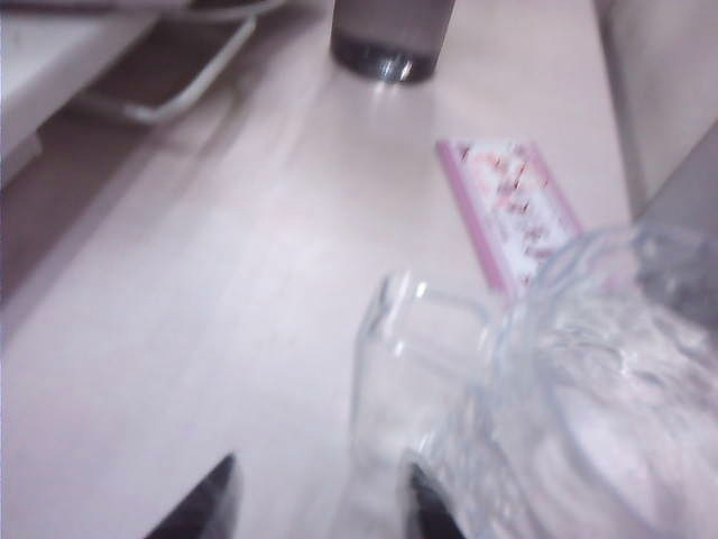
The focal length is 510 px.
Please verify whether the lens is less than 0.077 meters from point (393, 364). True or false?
false
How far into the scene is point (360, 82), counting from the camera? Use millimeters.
about 309 millimeters
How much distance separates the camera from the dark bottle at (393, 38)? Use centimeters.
about 29.8 centimeters
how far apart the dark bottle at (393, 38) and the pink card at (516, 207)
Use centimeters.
about 12.5 centimeters
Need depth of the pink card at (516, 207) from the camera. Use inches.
about 10.2 inches
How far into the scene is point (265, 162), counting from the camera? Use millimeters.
about 247 millimeters
